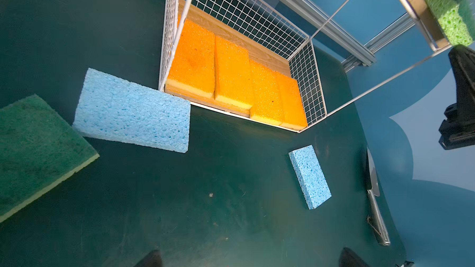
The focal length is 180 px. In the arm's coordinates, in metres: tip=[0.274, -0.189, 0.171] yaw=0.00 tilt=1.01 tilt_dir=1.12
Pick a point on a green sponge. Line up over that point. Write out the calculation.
Green sponge: pixel (45, 151)
Spot straight below the gripper: (176, 237)
Offset right in the picture ≈ -0.130 m
Offset up in the picture ≈ 0.070 m
Picture right, in the arm's axes = (cos(yaw), sin(yaw)) = (cos(0.00), sin(0.00)) = (1.000, 0.000)
Picture up, in the arm's axes = (-sin(yaw), cos(yaw)) = (0.000, 1.000)
Move = offset right · picture right + offset up · picture up = -0.130 · (1.000, 0.000) + 0.070 · (0.000, 1.000) = (-0.130, 0.070) m
Goal = tip + move = (0.274, -0.189) + (-0.130, 0.070) = (0.144, -0.119) m
Length of the move = √((-0.130)² + 0.070²) = 0.148 m
Lined up to begin with (within 0.02 m)? 0.148 ≥ 0.02, so no
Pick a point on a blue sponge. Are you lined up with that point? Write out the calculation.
Blue sponge: pixel (124, 112)
Spot straight below the gripper: (176, 237)
Offset right in the picture ≈ -0.082 m
Offset up in the picture ≈ 0.127 m
Picture right, in the arm's axes = (cos(yaw), sin(yaw)) = (cos(0.00), sin(0.00)) = (1.000, 0.000)
Picture up, in the arm's axes = (-sin(yaw), cos(yaw)) = (0.000, 1.000)
Move = offset right · picture right + offset up · picture up = -0.082 · (1.000, 0.000) + 0.127 · (0.000, 1.000) = (-0.082, 0.127) m
Goal = tip + move = (0.274, -0.189) + (-0.082, 0.127) = (0.192, -0.062) m
Length of the move = √((-0.082)² + 0.127²) = 0.151 m
Lined up (within 0.02 m)? 0.151 ≥ 0.02, so no
